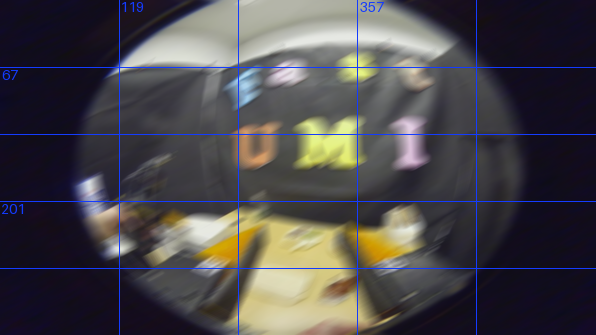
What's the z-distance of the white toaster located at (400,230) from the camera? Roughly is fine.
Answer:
Looking through the camera, the white toaster located at (400,230) is about 42 cm away.
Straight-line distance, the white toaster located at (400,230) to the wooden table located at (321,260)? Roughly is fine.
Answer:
distance from the white toaster located at (400,230) to the wooden table located at (321,260) is roughly 34 cm
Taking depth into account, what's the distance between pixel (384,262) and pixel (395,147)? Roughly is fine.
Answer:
The distance separating pixel (384,262) and pixel (395,147) is roughly 84 cm.
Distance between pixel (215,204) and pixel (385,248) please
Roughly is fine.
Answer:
The 3D distance between pixel (215,204) and pixel (385,248) comes to 132 cm.
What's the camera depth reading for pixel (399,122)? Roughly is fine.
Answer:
The depth at pixel (399,122) is 68 cm.
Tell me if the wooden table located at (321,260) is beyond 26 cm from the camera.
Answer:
Yes
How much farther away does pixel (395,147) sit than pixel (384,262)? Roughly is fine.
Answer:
The camera's distance to pixel (395,147) is greater than its distance to pixel (384,262) by 65 cm.
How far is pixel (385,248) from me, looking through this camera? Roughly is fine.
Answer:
From the viewpoint of this photo, pixel (385,248) is 9 cm away.
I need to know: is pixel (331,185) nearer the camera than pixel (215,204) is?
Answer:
Yes
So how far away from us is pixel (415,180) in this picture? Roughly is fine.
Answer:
Pixel (415,180) appears at a camera distance of 67 cm.
